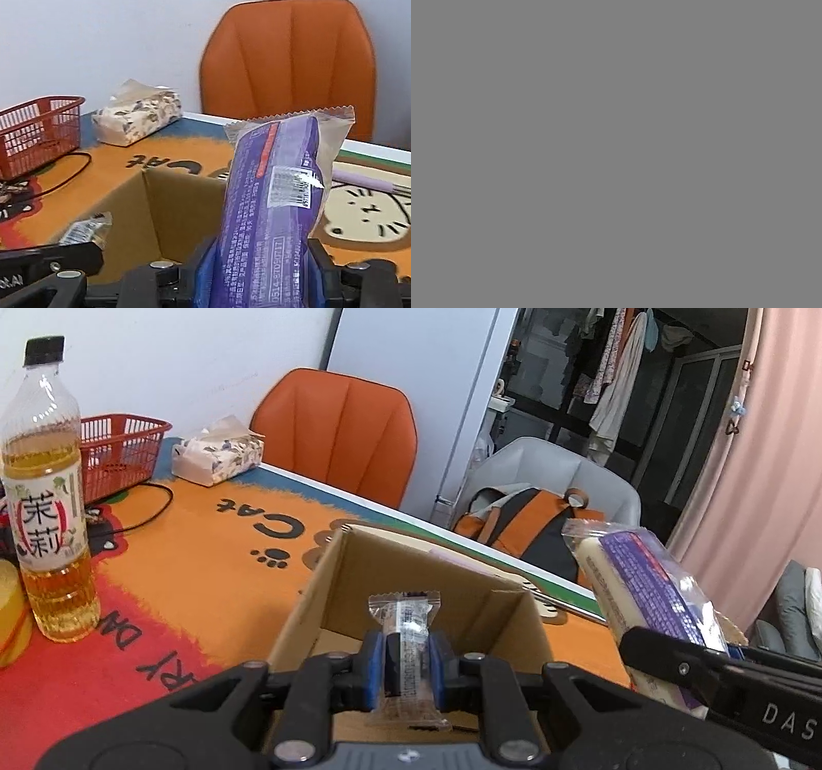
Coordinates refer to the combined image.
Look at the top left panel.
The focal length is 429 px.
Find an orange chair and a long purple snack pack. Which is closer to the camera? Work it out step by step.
Orange chair: pixel (290, 64), depth ≈ 116.2 cm
Long purple snack pack: pixel (278, 206), depth ≈ 13.3 cm
Comparison: 13.3 < 116.2
Answer: long purple snack pack
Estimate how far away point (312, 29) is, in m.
1.121
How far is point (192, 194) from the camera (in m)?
0.348
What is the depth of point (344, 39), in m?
1.072
